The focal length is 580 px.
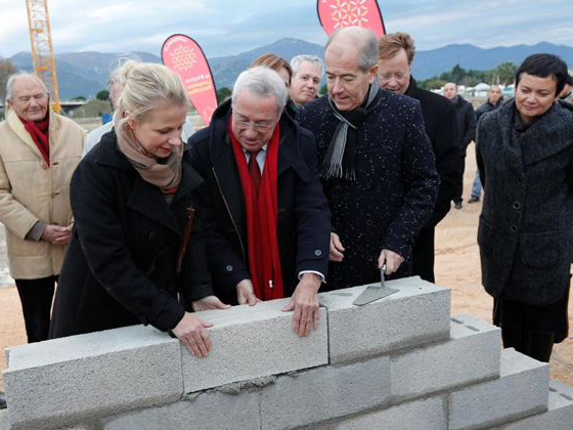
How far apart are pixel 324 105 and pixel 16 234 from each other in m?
2.40

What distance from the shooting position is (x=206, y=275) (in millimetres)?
2564

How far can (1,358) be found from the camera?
531 cm

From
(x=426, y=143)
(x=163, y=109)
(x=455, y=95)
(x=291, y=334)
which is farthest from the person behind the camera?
(x=455, y=95)

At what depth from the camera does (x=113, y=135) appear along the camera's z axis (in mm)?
2235

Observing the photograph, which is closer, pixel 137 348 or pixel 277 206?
pixel 137 348

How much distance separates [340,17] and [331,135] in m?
3.81

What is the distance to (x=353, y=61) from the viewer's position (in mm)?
2731

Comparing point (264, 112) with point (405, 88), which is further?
point (405, 88)

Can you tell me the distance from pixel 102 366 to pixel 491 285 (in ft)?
8.27

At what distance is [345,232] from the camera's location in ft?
9.84

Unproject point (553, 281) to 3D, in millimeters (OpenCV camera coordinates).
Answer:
(1611, 399, 3545)

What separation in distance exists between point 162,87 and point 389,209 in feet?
4.51

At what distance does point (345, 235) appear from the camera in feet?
9.86

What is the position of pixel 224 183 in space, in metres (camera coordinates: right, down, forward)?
(-0.28, -0.14, 2.59)

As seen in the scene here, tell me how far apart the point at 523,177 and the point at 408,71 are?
3.14ft

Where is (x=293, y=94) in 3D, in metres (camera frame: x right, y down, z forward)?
(0.05, -0.95, 4.60)

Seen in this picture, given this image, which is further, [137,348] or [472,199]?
[472,199]

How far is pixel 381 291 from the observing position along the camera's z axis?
2.74 meters

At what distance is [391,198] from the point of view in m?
2.95

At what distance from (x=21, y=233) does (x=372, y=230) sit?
7.96 ft

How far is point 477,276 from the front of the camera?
286 inches

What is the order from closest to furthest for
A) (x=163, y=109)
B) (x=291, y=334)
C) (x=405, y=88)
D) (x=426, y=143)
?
(x=163, y=109) < (x=291, y=334) < (x=426, y=143) < (x=405, y=88)
